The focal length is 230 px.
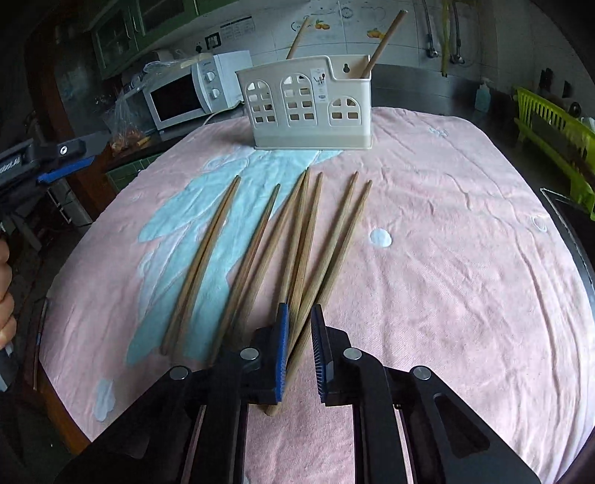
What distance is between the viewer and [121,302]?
0.19 metres

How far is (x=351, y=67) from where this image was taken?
249 millimetres

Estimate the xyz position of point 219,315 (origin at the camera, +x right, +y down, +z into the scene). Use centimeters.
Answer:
(-5.9, 4.7, 16.4)

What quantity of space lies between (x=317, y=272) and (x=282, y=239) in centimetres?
5.2

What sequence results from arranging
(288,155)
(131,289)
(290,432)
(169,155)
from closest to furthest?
(290,432)
(131,289)
(288,155)
(169,155)

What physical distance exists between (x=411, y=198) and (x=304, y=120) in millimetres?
189

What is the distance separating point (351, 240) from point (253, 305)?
0.10 m

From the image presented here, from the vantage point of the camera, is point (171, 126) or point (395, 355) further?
point (171, 126)

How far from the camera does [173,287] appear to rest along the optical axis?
0.19 m

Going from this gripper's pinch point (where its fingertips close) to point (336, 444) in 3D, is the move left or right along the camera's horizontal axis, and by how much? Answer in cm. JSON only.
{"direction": "right", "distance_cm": 2.2}

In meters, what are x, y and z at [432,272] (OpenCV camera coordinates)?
(0.106, 0.015, 0.156)

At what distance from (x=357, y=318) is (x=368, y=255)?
5.5cm

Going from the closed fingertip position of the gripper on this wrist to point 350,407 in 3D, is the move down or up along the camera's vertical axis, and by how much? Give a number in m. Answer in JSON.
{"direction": "down", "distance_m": 0.053}

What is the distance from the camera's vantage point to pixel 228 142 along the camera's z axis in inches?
16.39

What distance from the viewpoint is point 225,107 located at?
716 millimetres

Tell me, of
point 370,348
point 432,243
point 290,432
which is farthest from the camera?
point 432,243

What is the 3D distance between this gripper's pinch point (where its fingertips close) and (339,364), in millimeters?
56

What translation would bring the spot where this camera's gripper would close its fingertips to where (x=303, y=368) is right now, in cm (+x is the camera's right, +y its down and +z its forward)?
(0.3, 3.5, 0.1)

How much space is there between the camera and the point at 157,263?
216 millimetres

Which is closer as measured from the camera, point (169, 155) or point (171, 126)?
point (169, 155)

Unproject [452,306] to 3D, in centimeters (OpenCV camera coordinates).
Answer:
(11.2, 3.9, 13.5)

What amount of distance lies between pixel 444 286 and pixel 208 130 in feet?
2.10

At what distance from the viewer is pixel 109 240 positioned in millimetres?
266

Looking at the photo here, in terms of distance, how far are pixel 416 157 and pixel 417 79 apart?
86.2 cm

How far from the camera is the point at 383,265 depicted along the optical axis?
0.17 m

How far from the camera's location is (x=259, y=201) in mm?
250

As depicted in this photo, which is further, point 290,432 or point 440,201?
point 440,201
